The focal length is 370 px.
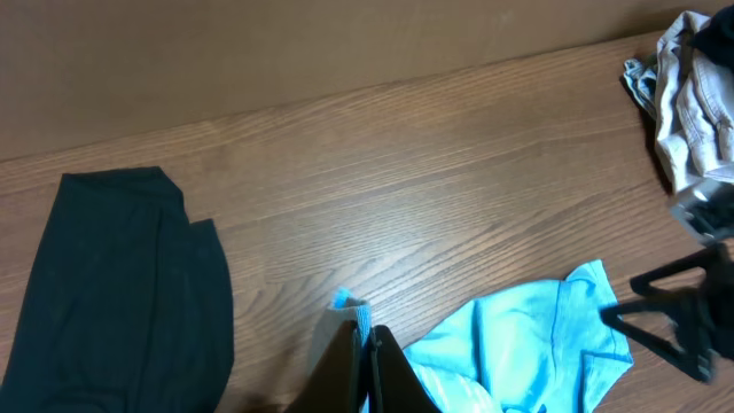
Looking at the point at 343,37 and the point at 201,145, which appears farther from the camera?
the point at 201,145

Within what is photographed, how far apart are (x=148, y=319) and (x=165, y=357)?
48 mm

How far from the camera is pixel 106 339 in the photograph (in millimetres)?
415

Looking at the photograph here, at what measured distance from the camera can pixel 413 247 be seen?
1.630 feet

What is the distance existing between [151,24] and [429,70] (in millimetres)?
379

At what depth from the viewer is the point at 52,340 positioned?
16.16 inches

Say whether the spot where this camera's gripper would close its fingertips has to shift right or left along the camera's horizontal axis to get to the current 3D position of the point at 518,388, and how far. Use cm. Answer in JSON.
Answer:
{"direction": "right", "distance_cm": 18.3}

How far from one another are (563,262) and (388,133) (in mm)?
304

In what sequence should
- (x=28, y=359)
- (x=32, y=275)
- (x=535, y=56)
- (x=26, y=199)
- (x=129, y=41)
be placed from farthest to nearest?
(x=535, y=56)
(x=26, y=199)
(x=32, y=275)
(x=28, y=359)
(x=129, y=41)

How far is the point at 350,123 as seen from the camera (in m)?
0.550

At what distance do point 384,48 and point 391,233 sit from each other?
0.243 metres

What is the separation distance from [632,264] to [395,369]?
58.2 cm

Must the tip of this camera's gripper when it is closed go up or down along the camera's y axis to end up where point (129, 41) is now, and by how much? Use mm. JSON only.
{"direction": "up", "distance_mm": 192}

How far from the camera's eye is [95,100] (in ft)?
1.369

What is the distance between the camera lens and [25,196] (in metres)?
0.470

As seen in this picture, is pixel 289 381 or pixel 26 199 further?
pixel 26 199

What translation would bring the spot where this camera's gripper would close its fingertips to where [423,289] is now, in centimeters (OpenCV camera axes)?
(7.2, 7.2, 38.4)

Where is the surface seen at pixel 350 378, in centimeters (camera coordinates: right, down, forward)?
(-0.3, 3.0, 6.5)

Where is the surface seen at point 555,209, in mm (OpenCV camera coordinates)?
(269, 3, 535)

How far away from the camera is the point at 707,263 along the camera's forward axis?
0.298 m

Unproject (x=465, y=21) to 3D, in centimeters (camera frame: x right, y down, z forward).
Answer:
(12.5, -24.2, 48.1)

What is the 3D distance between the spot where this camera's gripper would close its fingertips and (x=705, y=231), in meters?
0.293

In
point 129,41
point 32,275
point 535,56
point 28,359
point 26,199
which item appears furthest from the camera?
point 535,56

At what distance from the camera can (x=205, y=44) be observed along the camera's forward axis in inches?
15.17

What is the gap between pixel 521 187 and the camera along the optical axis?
54.1cm

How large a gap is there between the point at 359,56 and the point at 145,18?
246 mm
